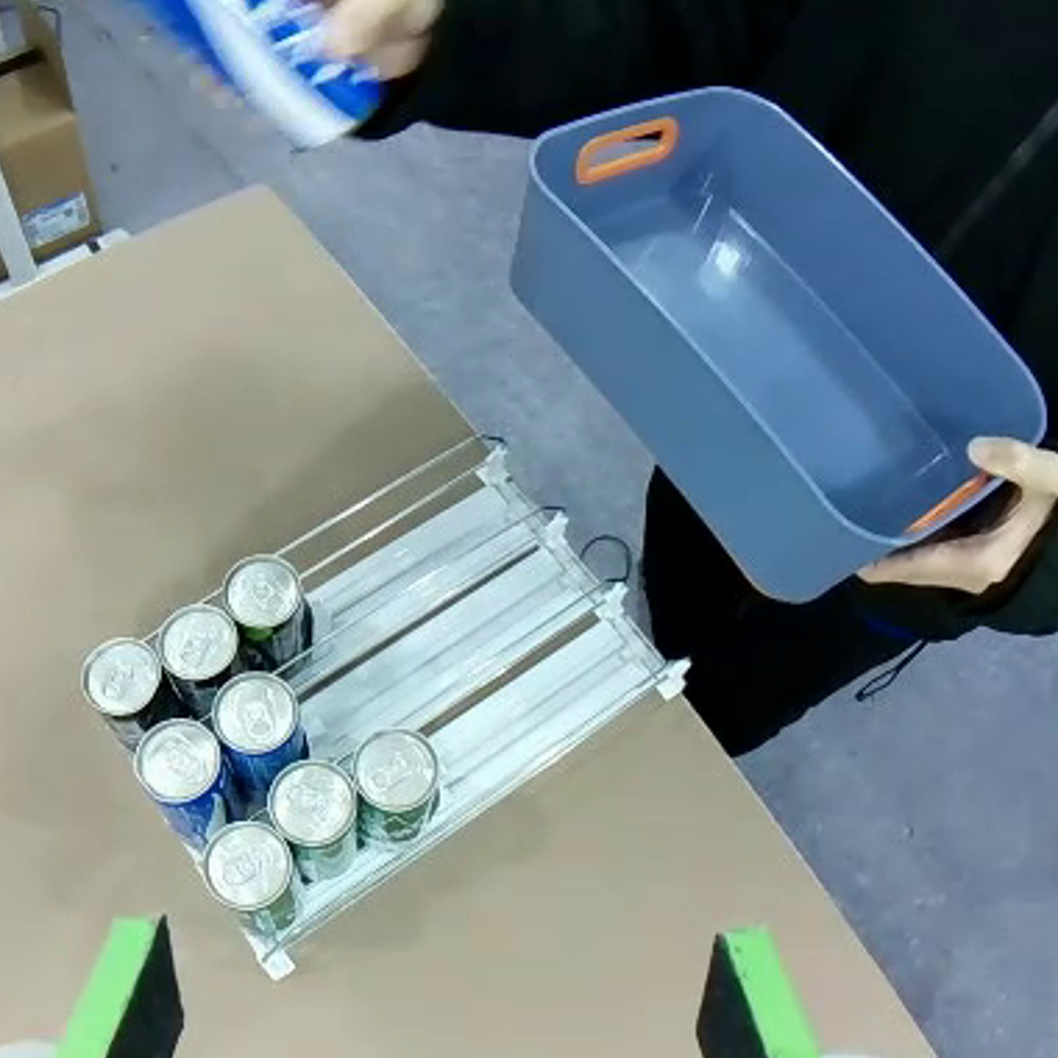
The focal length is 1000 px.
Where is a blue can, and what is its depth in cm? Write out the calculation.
Location: (260, 705)
Endpoints: (226, 749), (302, 731)
Apparent size = √((302 − 226)² + (749 − 731)²) = 78 px
Physical size ≈ 4.6 cm
Depth = focal length × physical size ÷ apparent size = 1000 × 4.6 ÷ 78 = 59.0 cm
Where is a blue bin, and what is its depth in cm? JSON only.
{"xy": [797, 363], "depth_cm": 56.9}
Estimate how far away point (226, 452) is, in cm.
82.0
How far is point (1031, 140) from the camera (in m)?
0.446
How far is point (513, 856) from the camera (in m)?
0.708
